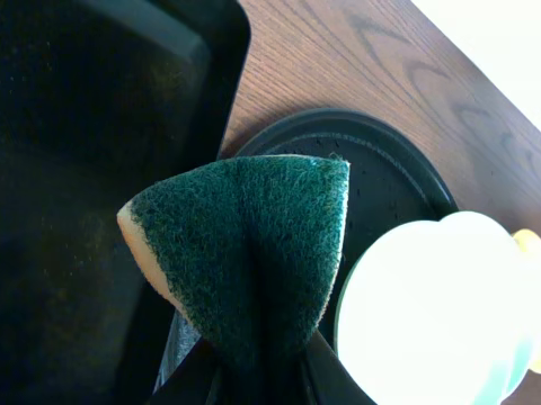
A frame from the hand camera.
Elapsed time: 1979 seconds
Input: For the log: distance between the point at (80,284) and the sponge at (247,248)?
Output: About 15cm.
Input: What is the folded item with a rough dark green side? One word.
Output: Sponge
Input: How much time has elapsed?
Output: The elapsed time is 1979 seconds.
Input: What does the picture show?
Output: A gripper holds a bent green scouring sponge above a wood-grain surface, with a black tray, a round black dish and a bright white rounded item nearby.
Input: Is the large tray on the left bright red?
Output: No, the large tray on the left is black.
Input: Which one is more in the foreground, the point at (410,233) or the sponge at (247,248)?
Output: The sponge at (247,248).
Input: Estimate the camera's range to the point at (315,243).
Output: About 8cm.
